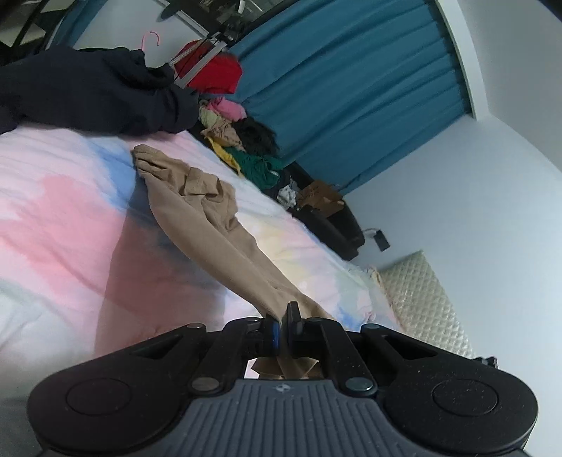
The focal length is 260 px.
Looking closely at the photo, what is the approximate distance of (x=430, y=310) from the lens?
1.400 metres

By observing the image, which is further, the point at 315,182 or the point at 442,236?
the point at 315,182

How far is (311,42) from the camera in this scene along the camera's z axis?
137.9 centimetres

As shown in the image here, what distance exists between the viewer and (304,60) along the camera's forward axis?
4.868 feet

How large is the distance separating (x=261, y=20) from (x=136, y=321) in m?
1.844

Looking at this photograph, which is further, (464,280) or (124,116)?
(464,280)

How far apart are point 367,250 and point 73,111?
211.4 centimetres

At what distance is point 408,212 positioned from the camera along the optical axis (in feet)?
6.529

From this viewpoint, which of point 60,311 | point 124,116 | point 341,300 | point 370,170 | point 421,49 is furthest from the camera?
point 370,170

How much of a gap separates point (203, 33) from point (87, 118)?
57.08 inches

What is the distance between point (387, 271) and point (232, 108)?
59.21 inches

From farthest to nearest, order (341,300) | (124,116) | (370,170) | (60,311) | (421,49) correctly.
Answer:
(370,170)
(421,49)
(341,300)
(124,116)
(60,311)

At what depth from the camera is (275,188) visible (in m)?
1.651

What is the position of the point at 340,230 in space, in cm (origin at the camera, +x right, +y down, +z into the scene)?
(47.9, -9.9, 214.9)

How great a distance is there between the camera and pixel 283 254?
36.37 inches

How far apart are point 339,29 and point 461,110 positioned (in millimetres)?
1467

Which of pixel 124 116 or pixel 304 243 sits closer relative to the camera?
pixel 124 116

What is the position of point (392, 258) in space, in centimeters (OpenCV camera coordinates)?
(85.4, 12.5, 192.0)

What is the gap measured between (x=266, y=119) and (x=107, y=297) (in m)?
1.763

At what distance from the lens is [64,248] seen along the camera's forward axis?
29.8 centimetres

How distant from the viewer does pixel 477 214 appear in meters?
1.563

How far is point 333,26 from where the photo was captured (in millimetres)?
1297

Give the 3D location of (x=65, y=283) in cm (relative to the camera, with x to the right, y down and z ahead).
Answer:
(-30.8, 5.9, 27.7)
